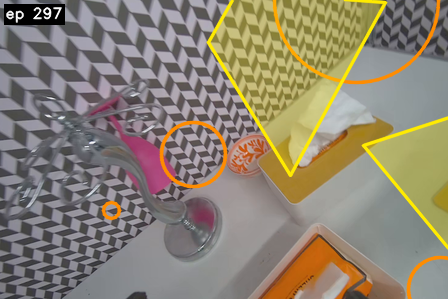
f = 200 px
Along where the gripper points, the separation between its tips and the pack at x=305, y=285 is 12.9 cm.
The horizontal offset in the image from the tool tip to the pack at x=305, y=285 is 9.4 cm right.
